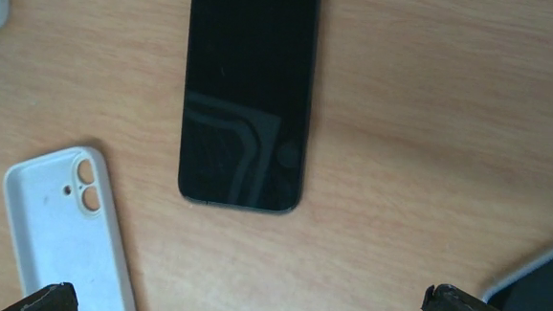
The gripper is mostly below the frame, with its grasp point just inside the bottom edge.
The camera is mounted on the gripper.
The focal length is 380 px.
Input: Teleop check — nudging the hand 200 mm forward, would it still be short of the phone case near (68, 241)? Yes or no?
Output: no
Input: Say whether the arm needs to shift left or right to align with the phone case near (68, 241).
Output: left
